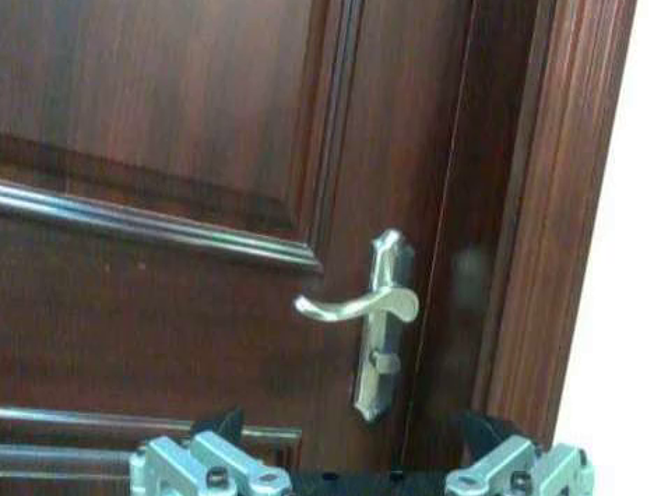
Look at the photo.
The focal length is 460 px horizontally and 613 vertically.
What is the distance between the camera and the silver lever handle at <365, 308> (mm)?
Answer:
389 mm
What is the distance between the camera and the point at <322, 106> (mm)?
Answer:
408 mm
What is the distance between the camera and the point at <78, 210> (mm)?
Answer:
358 mm
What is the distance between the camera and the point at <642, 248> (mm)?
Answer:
411 mm
